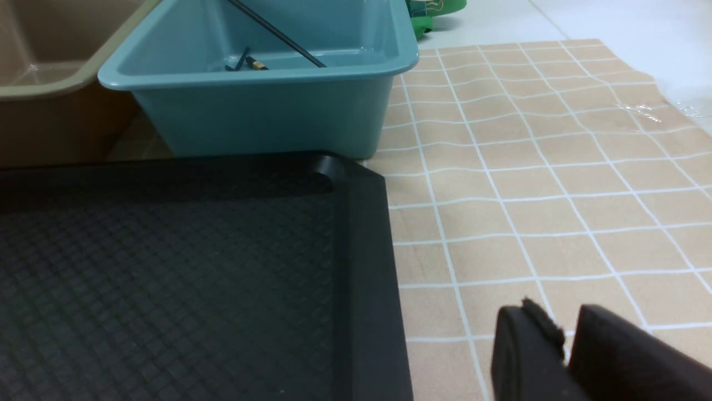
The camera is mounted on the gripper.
Length of the straight line joining the spot at (628, 310) and the white floor at (639, 33)?
A: 43.8 cm
B: 26.3 cm
A

Length of the straight line joining the spot at (93, 103) and the spot at (10, 180)?
A: 8.8 cm
B: 13.3 cm
A

Length of the straight line joining the spot at (583, 259) and the spot at (497, 200)?
A: 7.6 cm
B: 5.3 cm
C: 3.6 cm
D: 2.5 cm
A

Length of the straight line joining the spot at (148, 225) and the spot at (305, 84)?
A: 30.9 cm
B: 15.4 cm
B

